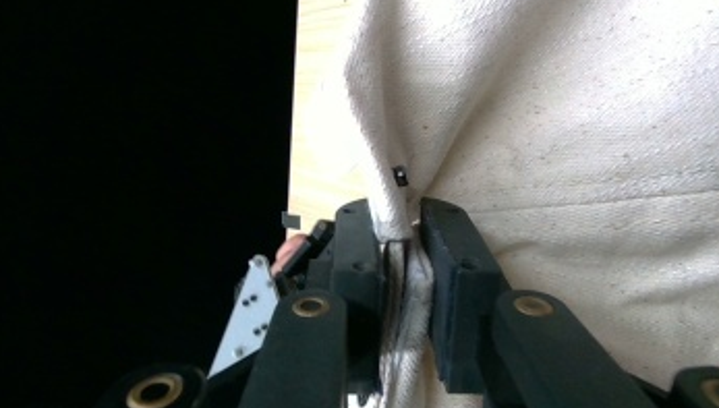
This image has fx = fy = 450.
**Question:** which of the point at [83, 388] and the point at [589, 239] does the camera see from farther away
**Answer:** the point at [83, 388]

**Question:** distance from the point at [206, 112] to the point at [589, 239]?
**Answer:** 46.4 in

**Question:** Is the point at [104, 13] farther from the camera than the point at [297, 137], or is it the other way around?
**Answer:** the point at [104, 13]

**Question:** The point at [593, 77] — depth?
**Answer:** 6.9 in

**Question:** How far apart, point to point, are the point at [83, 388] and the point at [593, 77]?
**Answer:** 56.8 in

